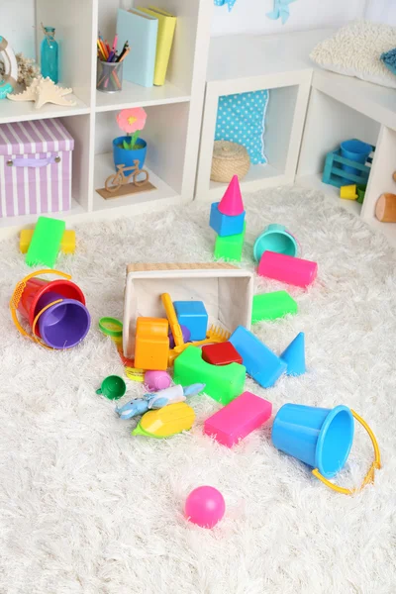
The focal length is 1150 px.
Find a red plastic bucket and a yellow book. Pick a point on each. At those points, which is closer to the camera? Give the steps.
Red plastic bucket: at (50, 310), depth ≈ 247.1 cm
Yellow book: at (161, 41), depth ≈ 294.4 cm
Depths: 247.1 < 294.4
Closer: red plastic bucket
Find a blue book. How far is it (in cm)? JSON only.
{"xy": [139, 45], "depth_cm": 294.2}
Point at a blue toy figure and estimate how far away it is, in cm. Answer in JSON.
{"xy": [157, 400], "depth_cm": 234.0}
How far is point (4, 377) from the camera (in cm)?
242.5
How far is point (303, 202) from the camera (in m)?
3.206
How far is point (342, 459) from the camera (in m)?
2.288
